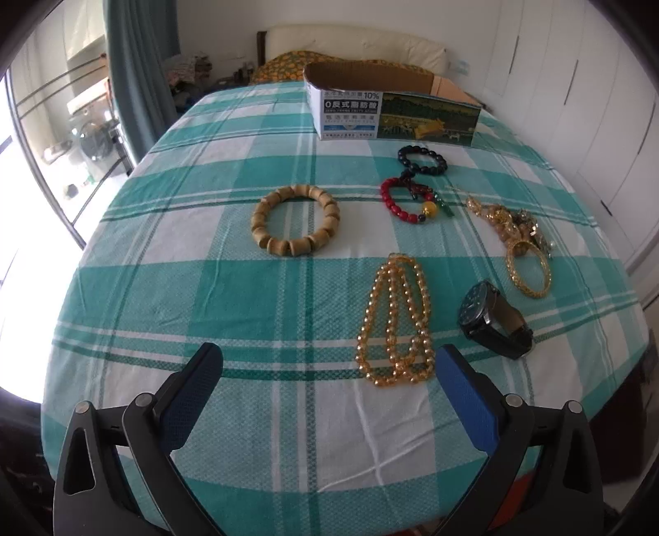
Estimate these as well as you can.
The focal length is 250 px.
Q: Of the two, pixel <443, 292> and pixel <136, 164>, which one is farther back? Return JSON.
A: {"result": "pixel <136, 164>"}
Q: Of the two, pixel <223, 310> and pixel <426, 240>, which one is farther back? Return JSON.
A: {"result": "pixel <426, 240>"}
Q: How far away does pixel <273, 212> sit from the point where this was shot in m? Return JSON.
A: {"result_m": 0.242}
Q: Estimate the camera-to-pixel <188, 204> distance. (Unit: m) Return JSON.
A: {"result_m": 0.250}
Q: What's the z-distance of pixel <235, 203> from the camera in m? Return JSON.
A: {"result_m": 0.249}
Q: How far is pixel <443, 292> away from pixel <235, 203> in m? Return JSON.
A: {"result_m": 0.219}
